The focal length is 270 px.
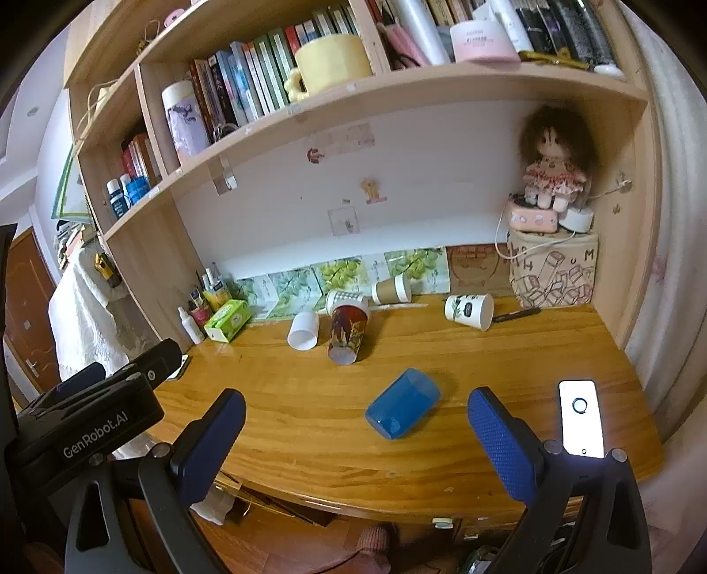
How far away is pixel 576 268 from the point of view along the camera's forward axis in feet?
1.34

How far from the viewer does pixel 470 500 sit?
0.838ft

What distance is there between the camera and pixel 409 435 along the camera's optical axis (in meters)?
0.36

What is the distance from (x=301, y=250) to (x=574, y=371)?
688mm

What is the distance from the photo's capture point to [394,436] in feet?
1.12

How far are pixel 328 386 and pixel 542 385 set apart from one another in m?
0.38

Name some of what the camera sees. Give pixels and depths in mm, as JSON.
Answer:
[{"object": "glossy wooden desk", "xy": [508, 353], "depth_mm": 427}]

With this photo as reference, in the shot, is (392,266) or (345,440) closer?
(345,440)

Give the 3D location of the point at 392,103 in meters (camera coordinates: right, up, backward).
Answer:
(0.057, 0.337, -0.349)

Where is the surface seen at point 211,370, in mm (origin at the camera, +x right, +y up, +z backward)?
(-376, -154, -624)

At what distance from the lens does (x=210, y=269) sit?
2.717 feet

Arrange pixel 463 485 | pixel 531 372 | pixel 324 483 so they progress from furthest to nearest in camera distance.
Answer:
1. pixel 531 372
2. pixel 324 483
3. pixel 463 485

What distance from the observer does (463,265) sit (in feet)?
2.06

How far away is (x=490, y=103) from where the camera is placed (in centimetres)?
38.6

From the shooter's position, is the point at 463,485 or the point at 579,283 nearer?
the point at 463,485

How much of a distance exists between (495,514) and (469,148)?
2.086 feet

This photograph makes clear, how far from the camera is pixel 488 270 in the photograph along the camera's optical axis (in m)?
0.62

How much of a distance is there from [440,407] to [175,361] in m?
0.37
